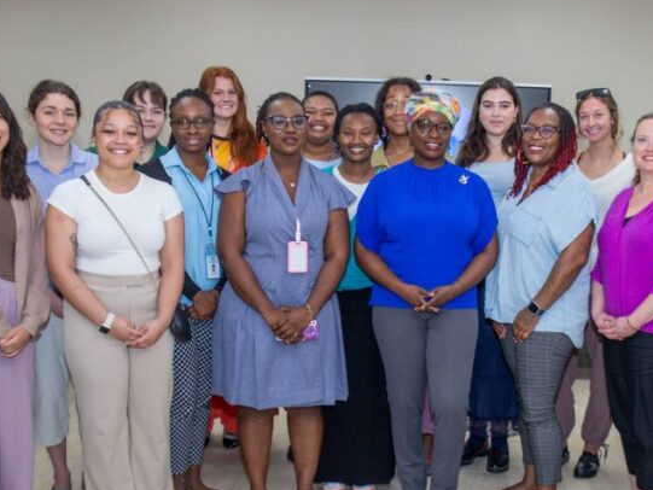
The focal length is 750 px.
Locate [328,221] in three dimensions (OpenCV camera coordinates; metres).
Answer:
(0.01, -0.08, 2.74)

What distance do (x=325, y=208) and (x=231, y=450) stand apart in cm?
167

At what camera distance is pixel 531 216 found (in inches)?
105

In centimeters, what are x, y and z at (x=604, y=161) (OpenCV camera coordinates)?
(121, -37, 318)

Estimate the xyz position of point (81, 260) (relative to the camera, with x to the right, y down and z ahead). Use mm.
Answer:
(-786, 53, 2557)

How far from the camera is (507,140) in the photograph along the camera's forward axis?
10.1 ft

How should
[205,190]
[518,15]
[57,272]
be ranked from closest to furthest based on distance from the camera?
[57,272] < [205,190] < [518,15]

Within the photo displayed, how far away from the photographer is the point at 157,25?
7.61 meters

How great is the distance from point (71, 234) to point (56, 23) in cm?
585

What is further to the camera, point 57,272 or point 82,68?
point 82,68

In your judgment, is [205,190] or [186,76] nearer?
[205,190]

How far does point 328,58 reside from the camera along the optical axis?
7.54 m

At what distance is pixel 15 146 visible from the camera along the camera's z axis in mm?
2554

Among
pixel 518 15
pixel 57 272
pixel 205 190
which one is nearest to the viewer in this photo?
pixel 57 272

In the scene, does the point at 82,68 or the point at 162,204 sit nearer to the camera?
the point at 162,204

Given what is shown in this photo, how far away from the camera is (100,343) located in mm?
2545

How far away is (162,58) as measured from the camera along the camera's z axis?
766cm

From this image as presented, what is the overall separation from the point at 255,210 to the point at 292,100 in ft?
1.38

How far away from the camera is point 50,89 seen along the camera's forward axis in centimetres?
289

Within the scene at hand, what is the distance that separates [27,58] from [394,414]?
6329mm

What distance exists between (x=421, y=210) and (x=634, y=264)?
0.76m

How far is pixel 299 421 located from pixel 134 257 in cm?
90

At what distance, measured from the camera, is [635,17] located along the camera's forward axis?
7.24 meters
